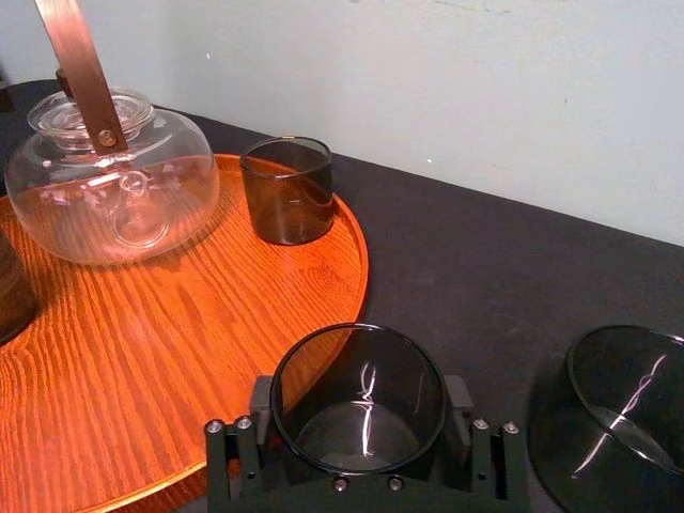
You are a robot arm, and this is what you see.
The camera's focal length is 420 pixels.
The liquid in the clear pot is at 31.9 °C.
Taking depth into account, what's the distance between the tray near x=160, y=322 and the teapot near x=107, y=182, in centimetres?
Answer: That's roughly 9.5 cm.
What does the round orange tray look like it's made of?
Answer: Wood
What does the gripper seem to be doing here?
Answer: Moving a dark glass cup
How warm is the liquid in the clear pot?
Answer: 31.9 °C
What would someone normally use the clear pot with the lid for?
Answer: It is normally used for brewing and pouring tea.
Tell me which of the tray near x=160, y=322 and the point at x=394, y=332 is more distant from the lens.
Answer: The tray near x=160, y=322 is further.
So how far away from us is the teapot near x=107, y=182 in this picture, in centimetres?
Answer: Somewhere near 26.3 cm.
